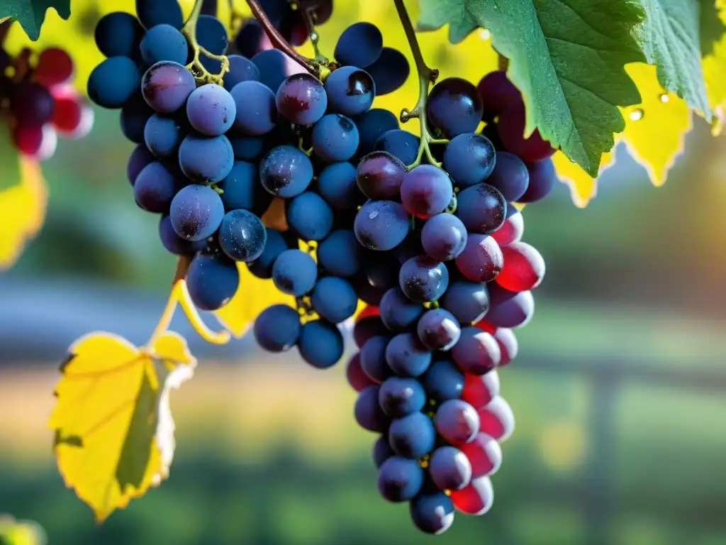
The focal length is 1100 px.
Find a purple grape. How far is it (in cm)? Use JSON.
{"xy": [469, 159], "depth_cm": 32.1}
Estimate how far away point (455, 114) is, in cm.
32.4
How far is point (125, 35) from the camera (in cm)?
34.9
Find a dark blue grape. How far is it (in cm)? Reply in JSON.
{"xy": [454, 107], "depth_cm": 32.3}
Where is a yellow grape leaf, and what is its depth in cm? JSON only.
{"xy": [118, 417], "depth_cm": 41.9}
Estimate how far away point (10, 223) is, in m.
0.486
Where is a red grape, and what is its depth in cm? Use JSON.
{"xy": [496, 419], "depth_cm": 36.6}
